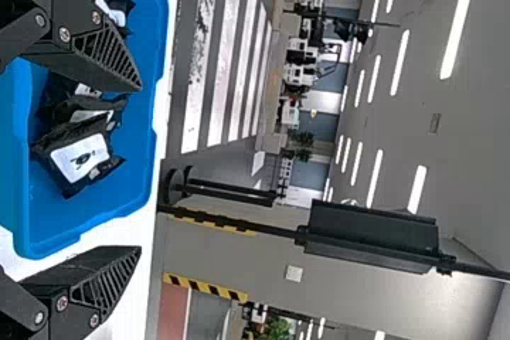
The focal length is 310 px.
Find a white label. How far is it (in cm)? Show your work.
Pixel: (80, 156)
Endpoints: (60, 169), (104, 140)
Apparent size = sqrt((104 - 60)**2 + (169 - 140)**2) = 53 px
Actual size ~ 5.7 cm
Distance = focal length * actual size / apparent size = 310 * 5.7 / 53 = 33.3 cm
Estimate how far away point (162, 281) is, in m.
2.805
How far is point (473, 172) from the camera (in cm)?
295.8
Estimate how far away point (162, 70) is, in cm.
46.6
